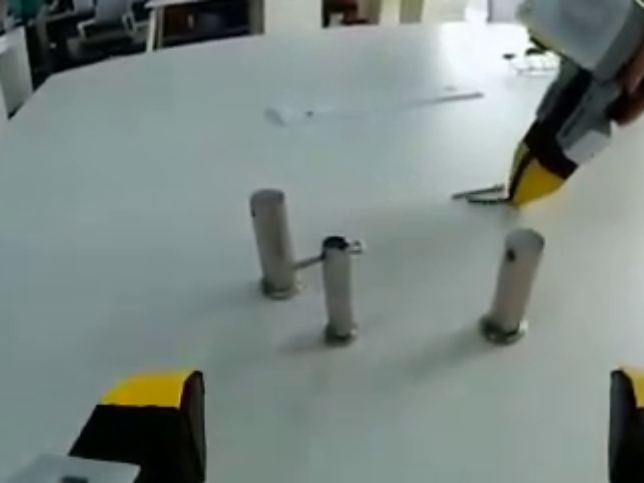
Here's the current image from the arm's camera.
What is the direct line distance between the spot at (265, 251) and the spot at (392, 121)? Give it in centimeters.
29.2 centimeters

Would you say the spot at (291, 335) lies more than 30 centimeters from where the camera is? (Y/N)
N

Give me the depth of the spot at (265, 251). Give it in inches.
9.4 inches

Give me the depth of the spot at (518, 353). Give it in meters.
0.207 meters

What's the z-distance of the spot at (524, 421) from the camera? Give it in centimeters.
17.5 centimeters

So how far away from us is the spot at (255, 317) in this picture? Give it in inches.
9.6 inches

